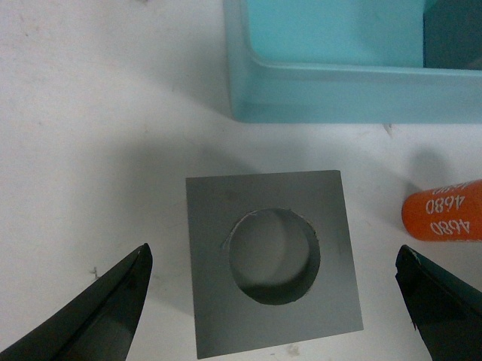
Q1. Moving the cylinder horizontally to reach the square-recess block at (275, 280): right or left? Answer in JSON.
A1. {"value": "left"}

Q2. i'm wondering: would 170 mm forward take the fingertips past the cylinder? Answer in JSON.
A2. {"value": true}

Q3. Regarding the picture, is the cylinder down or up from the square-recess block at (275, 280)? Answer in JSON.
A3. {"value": "up"}

